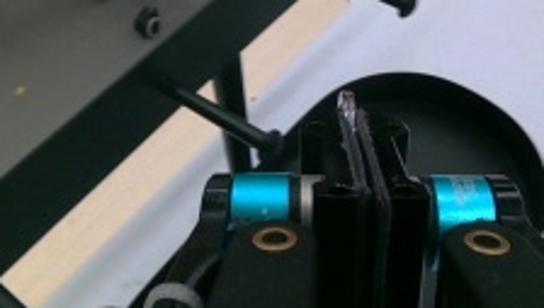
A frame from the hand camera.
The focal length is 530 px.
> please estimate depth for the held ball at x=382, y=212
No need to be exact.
I can't spot any held ball.
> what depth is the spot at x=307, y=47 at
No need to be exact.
0.40 m from the camera.
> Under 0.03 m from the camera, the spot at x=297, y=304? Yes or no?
no
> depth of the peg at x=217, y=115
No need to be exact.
The depth is 0.14 m.
